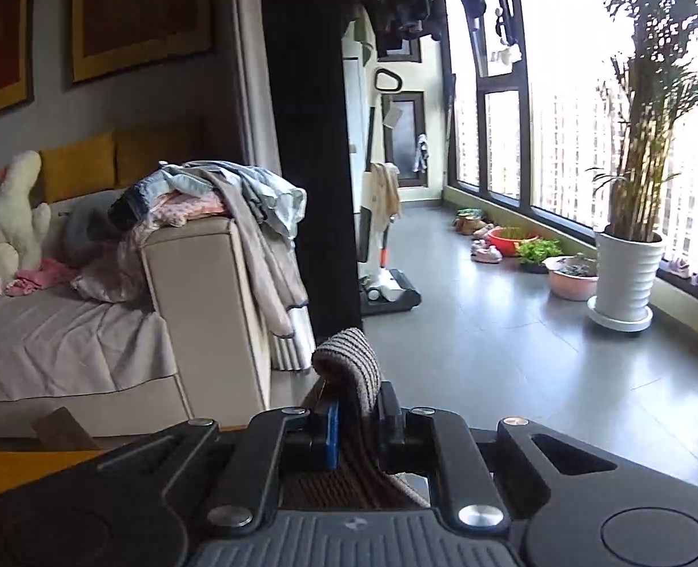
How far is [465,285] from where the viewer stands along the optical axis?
2174mm

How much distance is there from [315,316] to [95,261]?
0.828 metres

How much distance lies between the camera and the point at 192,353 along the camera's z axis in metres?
1.047

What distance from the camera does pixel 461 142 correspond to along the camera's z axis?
3709mm

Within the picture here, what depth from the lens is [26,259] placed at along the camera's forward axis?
1.300 meters

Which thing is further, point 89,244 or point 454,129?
point 454,129

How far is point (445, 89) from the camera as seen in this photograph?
370.5 cm

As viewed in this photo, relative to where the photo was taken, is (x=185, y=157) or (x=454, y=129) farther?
(x=454, y=129)

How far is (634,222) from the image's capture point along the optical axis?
141.6 cm

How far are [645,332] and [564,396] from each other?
64.3 centimetres

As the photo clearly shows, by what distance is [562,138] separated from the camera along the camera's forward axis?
2.277 metres

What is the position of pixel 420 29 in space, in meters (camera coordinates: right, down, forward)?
(0.450, -1.637, 2.380)

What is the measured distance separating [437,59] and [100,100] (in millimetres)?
3153

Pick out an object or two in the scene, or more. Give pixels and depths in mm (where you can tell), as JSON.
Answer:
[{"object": "potted palm", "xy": [630, 269], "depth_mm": 1413}, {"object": "folded cuff", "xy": [350, 366]}]

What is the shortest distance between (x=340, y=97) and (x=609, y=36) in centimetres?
144.0

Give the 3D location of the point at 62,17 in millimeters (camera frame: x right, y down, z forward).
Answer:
(-1302, -1213, 1322)

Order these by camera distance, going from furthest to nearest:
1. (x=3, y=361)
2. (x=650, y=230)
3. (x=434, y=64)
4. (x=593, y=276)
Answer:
(x=434, y=64), (x=593, y=276), (x=650, y=230), (x=3, y=361)

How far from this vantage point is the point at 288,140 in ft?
4.532
